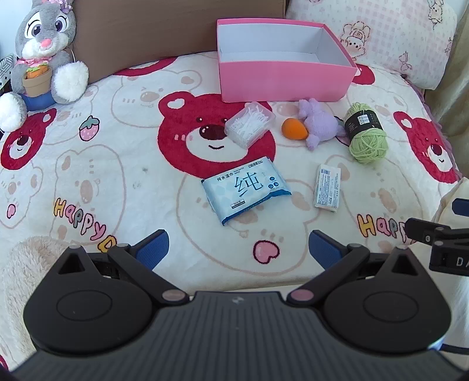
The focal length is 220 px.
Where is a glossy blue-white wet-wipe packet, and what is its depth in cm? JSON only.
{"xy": [245, 189], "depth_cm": 33.9}
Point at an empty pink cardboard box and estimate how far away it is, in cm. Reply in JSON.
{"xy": [281, 83], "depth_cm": 40.1}
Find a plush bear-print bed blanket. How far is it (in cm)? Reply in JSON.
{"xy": [117, 176], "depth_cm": 36.7}
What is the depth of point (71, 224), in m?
0.31
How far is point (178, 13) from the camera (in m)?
0.41
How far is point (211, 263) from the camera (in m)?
0.30
